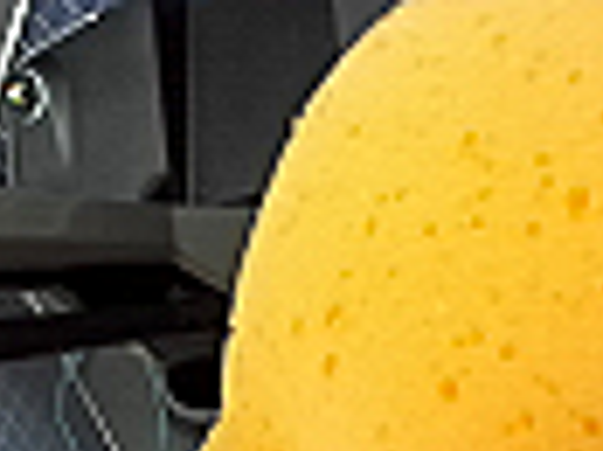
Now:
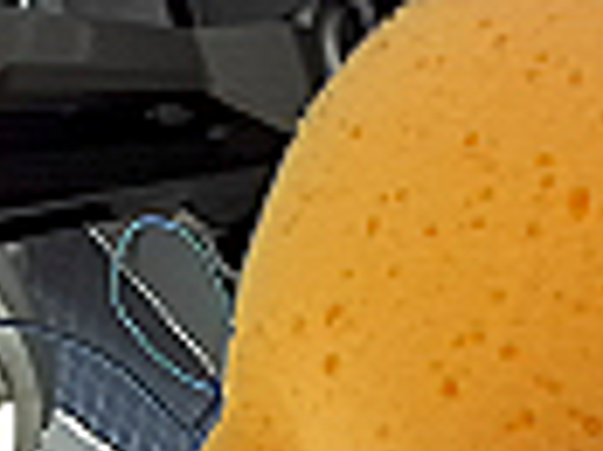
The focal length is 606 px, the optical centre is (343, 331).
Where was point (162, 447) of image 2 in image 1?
out of view
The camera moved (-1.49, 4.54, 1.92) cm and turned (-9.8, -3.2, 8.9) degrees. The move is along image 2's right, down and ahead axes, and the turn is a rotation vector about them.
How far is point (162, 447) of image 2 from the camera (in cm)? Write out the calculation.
In image 1: out of view, so can't triangulate
Depth ≈ 115.3 cm
